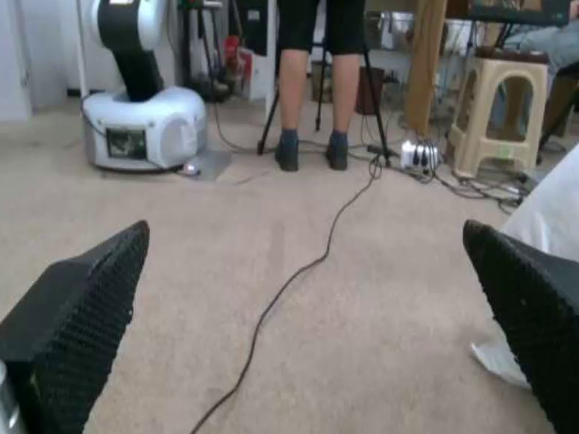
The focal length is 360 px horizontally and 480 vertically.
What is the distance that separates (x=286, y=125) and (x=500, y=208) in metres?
0.971

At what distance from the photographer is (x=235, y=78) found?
3.033 m

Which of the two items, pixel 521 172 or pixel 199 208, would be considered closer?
pixel 199 208

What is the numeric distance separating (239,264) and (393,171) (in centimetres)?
104.1

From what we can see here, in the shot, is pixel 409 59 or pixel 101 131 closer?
pixel 101 131

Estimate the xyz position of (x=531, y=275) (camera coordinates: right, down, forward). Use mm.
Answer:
(68, 12, 103)

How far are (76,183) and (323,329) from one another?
1.138m

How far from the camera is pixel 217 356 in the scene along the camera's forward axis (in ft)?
2.522

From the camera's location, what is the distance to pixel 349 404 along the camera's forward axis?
69.5cm

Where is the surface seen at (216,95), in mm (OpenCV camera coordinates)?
(-583, -724, 2859)

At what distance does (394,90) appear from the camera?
10.927ft

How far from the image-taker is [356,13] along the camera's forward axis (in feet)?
5.451

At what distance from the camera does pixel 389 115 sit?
286.9 centimetres

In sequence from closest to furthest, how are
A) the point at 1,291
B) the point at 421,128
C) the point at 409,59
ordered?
the point at 1,291 → the point at 421,128 → the point at 409,59

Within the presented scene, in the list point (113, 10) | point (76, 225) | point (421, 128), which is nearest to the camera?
point (76, 225)

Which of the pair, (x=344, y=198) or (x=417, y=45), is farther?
(x=417, y=45)

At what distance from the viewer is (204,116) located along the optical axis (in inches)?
68.51

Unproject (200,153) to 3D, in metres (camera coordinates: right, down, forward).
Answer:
(-0.421, -0.225, 1.697)

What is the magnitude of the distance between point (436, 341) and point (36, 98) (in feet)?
8.411

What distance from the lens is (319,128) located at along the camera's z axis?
237.4 centimetres

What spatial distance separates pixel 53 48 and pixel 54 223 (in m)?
1.766

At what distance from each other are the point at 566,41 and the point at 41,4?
10.211ft

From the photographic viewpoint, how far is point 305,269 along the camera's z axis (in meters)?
1.065
